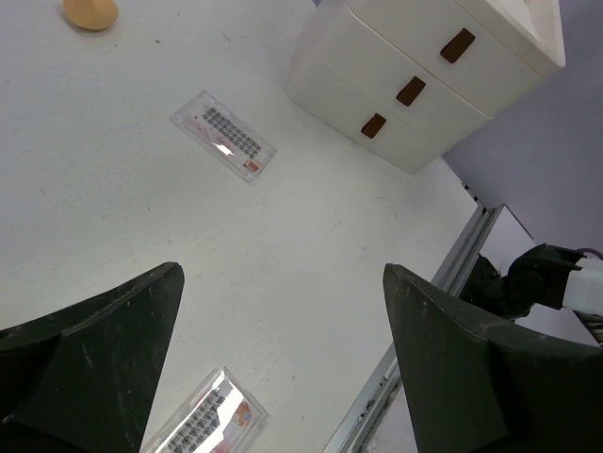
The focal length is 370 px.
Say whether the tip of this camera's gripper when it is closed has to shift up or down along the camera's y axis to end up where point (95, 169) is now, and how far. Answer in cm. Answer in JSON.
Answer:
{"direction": "up", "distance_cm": 7.6}

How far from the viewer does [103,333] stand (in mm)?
91

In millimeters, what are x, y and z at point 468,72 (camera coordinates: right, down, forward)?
(222, -201, 467)

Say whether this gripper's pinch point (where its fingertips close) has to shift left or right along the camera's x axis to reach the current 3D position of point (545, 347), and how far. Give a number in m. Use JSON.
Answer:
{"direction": "right", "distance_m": 0.049}

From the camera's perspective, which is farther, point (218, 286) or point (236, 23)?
point (236, 23)

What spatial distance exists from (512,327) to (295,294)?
0.339 metres

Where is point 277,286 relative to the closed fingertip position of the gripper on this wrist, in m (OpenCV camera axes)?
(-0.013, 0.045, 0.257)

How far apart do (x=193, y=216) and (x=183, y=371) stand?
0.154 meters

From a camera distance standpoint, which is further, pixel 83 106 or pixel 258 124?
pixel 258 124

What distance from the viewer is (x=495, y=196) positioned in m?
0.769

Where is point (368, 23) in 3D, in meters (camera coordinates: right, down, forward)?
(0.090, -0.248, 0.441)

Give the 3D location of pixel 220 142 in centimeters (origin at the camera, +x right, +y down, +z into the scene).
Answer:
(-9.0, -10.6, 44.9)

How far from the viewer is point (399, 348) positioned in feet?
0.422

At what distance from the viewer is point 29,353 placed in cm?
6.6

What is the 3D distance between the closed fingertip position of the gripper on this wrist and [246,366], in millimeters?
235

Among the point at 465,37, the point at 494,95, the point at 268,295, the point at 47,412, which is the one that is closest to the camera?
the point at 47,412

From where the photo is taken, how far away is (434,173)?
0.683 m

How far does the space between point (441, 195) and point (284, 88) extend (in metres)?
0.335

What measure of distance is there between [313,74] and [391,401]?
43.1 cm

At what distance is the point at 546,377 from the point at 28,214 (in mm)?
368

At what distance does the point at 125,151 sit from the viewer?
379 mm

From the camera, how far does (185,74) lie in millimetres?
466

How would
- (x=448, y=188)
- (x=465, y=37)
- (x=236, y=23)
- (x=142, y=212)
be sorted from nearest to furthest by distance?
1. (x=142, y=212)
2. (x=465, y=37)
3. (x=236, y=23)
4. (x=448, y=188)

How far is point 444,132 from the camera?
1.806 feet

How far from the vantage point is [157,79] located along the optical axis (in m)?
0.440

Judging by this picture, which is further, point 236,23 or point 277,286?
point 236,23

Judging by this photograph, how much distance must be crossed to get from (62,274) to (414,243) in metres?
0.456
